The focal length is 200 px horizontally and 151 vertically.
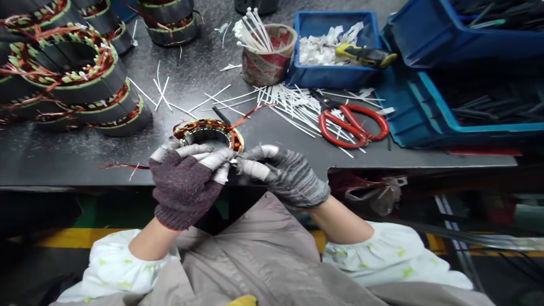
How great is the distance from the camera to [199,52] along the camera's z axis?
456 mm

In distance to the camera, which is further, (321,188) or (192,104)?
(192,104)

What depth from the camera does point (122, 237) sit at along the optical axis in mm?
243

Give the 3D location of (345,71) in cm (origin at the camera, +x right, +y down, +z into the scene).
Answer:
(11.9, -18.7, 41.7)

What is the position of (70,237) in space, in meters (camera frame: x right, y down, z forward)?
(-1.031, 0.595, 0.735)

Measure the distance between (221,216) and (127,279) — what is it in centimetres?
38.5

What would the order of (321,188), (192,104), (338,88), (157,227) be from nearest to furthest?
1. (157,227)
2. (321,188)
3. (192,104)
4. (338,88)

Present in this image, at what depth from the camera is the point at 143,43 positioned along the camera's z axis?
17.14 inches

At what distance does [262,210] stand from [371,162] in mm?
271

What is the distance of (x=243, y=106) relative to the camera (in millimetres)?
408

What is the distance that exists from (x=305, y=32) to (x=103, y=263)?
67.4 centimetres

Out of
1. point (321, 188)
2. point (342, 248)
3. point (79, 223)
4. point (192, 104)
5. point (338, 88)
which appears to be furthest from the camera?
point (79, 223)

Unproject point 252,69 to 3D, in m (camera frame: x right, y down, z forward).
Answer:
(-0.039, -0.206, 0.388)

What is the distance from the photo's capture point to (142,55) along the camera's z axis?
419 mm

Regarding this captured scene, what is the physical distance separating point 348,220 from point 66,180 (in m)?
0.466

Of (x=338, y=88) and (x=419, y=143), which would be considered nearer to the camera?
(x=419, y=143)

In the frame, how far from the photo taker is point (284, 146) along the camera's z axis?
38.6cm

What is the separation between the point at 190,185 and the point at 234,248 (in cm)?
20.3

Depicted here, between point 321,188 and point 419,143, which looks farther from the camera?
point 419,143

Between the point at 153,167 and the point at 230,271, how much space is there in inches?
8.45

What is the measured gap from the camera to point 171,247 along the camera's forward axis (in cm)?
28.2

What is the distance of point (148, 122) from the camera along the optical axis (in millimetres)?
338

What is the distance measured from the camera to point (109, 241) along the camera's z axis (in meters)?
0.225
